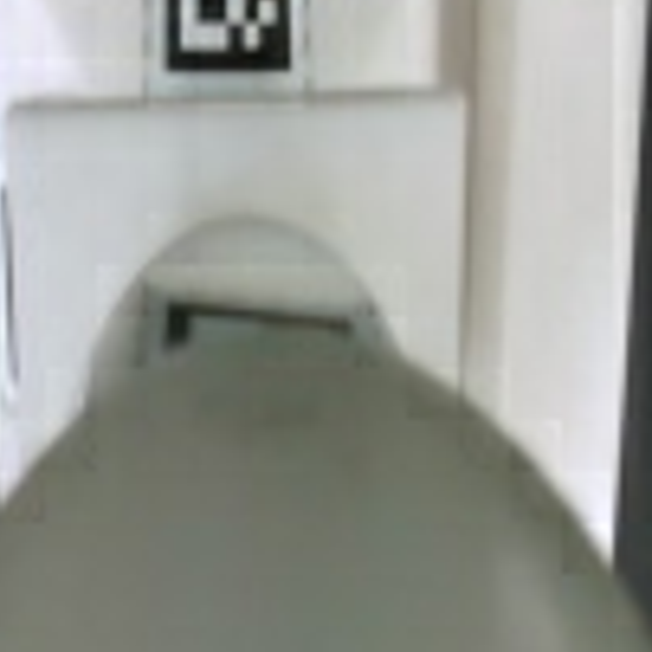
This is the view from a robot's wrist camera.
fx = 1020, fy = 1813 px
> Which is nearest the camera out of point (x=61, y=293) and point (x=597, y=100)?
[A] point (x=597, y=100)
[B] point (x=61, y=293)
B
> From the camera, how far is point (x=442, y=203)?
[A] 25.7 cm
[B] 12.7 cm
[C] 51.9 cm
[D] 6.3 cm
B
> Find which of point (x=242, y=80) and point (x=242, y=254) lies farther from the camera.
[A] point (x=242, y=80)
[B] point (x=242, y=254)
A
